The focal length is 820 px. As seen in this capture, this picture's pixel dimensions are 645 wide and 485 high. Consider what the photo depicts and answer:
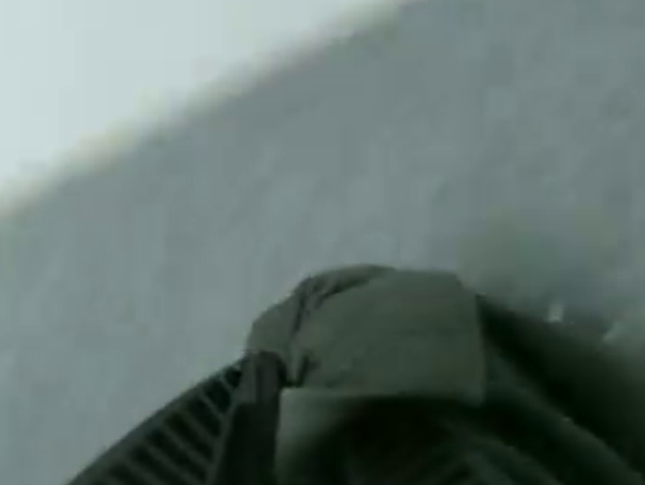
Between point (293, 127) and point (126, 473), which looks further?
point (293, 127)

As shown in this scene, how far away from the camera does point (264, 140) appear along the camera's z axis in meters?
0.439

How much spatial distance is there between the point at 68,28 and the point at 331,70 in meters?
0.143

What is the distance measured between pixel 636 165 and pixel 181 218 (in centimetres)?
22.0

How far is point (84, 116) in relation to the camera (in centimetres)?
47.0

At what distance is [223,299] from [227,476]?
277 mm

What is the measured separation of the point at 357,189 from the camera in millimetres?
404

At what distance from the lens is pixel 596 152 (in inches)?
15.10

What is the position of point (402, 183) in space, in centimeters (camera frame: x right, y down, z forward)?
(3.9, -2.8, 40.0)

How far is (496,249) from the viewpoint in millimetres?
365

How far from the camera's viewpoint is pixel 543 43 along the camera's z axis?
17.10 inches

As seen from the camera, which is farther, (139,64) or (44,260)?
(139,64)

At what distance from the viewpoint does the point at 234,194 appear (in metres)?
0.420

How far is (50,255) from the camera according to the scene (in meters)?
0.424

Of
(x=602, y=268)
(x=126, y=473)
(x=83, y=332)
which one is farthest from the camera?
(x=83, y=332)

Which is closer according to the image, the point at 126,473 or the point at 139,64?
the point at 126,473

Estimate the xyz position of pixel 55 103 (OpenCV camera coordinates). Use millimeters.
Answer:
(-148, -77, 460)

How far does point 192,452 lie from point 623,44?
379mm

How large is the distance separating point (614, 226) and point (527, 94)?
9.2 centimetres

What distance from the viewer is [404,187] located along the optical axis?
398 mm

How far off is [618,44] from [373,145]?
136mm

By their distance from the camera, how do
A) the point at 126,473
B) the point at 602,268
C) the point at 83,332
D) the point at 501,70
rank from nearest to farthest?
the point at 126,473, the point at 602,268, the point at 83,332, the point at 501,70

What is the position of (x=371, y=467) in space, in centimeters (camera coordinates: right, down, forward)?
(0.6, 2.8, 10.4)
